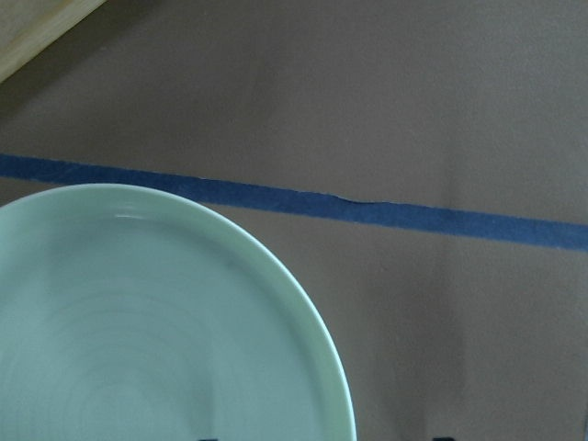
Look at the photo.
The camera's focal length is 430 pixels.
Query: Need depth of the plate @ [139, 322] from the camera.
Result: 17 centimetres
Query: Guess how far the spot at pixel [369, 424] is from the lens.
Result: 16 centimetres
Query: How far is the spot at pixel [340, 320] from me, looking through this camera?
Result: 17 centimetres
